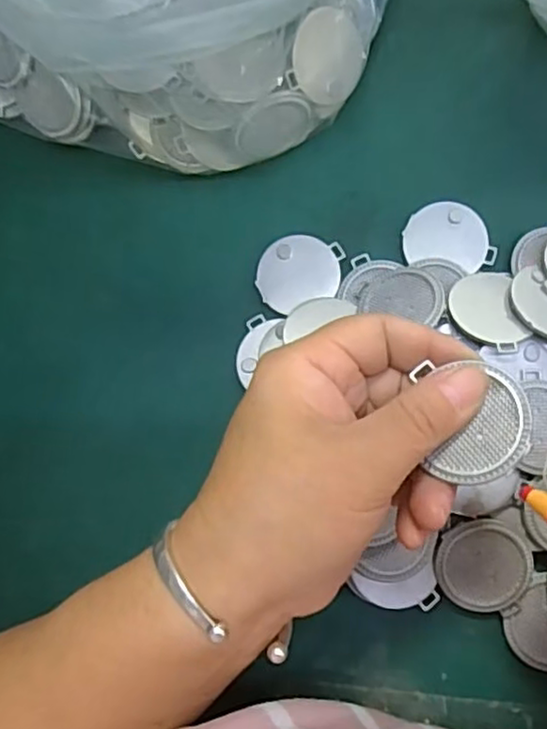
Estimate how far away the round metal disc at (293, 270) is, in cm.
31.9
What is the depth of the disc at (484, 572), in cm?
28.4
